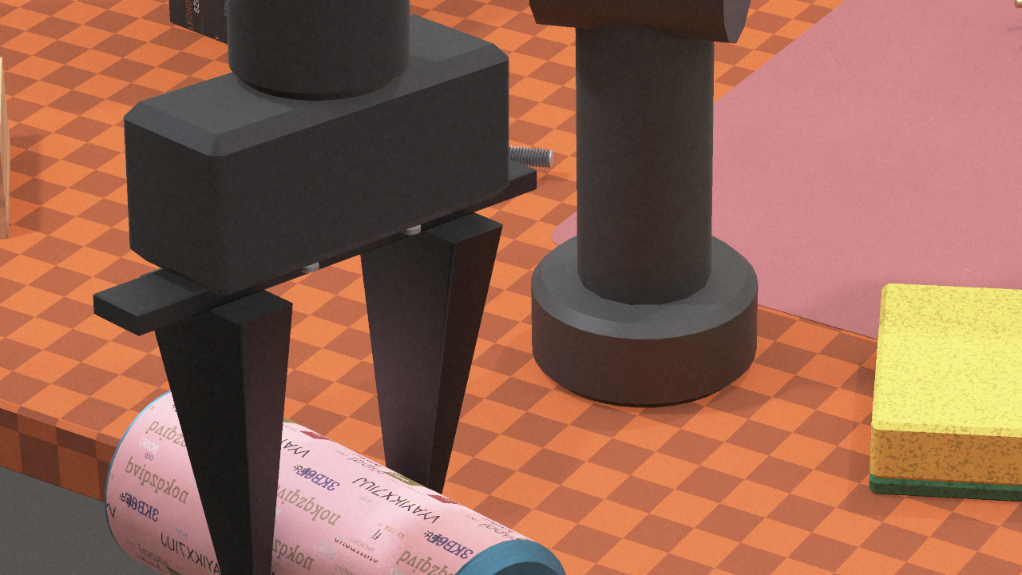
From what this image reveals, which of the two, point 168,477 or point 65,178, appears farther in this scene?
point 65,178

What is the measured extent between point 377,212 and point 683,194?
0.394m

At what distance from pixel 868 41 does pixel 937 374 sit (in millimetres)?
329

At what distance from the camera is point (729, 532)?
123.0 cm

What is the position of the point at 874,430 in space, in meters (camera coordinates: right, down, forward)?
(0.125, 0.049, 1.236)

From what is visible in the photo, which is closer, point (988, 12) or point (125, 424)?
point (125, 424)

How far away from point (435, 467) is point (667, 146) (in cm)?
33.5

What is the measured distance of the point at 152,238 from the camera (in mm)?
881

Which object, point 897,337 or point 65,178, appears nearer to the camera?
point 897,337

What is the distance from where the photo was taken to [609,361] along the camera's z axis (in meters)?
1.290

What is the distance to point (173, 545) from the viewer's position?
95.5 centimetres

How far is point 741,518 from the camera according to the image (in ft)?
4.060

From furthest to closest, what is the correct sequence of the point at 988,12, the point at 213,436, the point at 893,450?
the point at 988,12
the point at 893,450
the point at 213,436

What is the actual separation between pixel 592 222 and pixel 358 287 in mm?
128

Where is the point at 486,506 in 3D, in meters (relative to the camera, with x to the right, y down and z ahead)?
(-0.008, 0.076, 1.247)

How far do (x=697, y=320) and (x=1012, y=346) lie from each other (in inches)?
4.41

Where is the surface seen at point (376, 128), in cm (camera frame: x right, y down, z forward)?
(-3.3, -3.9, 88.7)

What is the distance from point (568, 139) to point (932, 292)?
226 mm

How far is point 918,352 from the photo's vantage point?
127.6cm

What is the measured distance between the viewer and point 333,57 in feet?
2.851

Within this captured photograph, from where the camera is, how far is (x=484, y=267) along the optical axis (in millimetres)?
931

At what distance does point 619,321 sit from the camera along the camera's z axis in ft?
4.220

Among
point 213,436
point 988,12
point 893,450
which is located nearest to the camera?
point 213,436
